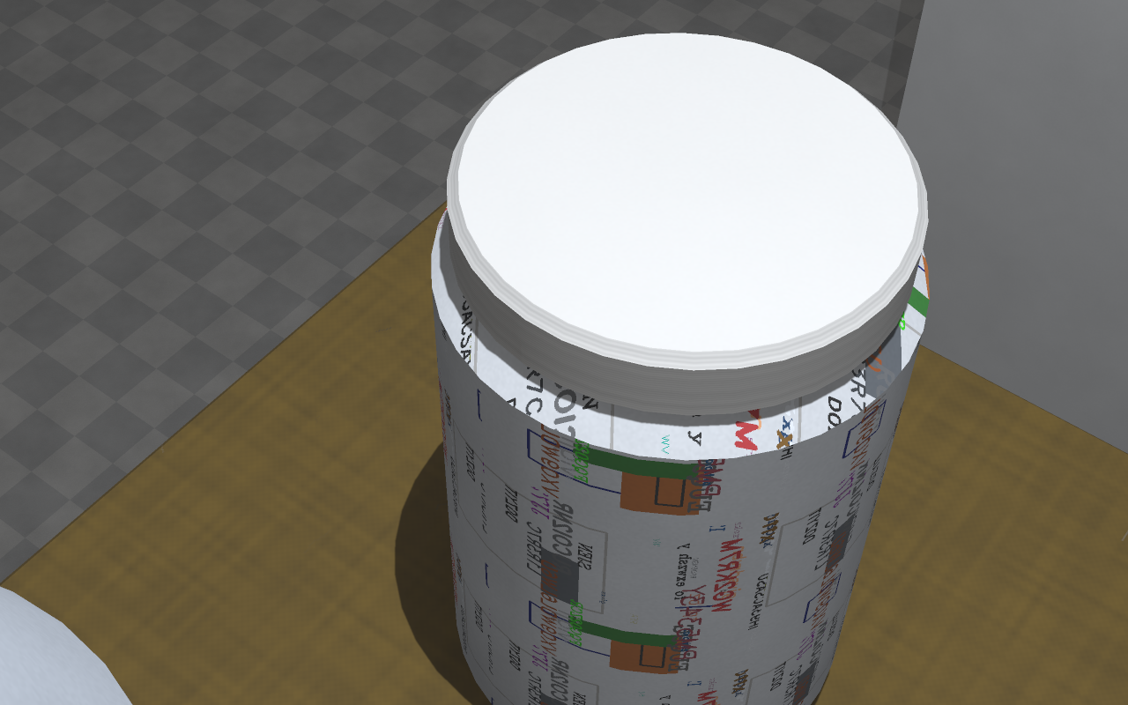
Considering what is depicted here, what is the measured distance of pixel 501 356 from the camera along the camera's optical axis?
0.867 ft

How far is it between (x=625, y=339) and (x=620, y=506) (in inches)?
1.39

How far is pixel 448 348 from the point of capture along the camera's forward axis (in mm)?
275

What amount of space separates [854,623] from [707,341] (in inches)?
5.90

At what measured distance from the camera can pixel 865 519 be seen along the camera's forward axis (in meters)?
0.30

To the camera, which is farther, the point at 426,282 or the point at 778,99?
the point at 426,282

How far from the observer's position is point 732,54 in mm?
290

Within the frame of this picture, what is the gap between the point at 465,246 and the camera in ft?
0.85

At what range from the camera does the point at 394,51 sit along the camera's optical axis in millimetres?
1600

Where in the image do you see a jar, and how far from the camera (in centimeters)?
(671, 369), 24.5 centimeters

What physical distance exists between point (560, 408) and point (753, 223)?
4.3 centimetres

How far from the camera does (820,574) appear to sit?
0.30 metres

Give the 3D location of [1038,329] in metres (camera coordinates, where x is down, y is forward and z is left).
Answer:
(-0.012, 0.851, -0.250)

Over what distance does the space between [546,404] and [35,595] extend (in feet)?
0.57

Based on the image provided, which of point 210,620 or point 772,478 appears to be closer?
point 772,478

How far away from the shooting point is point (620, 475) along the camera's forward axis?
261mm

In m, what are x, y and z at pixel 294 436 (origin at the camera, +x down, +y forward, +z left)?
(0.021, 0.406, 0.068)

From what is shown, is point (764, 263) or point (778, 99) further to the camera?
point (778, 99)
